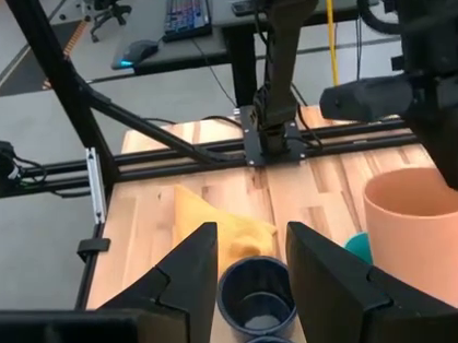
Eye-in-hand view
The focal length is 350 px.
Across the image, toward the mugs @ [257, 291], which way does the cup @ [420, 244] need to go? Left or right?
Answer:
Left
In camera depth, does carrying the cup @ [420, 244] to the mugs @ [257, 291] take it farther from the lens or closer to the lens?
Answer:
Farther
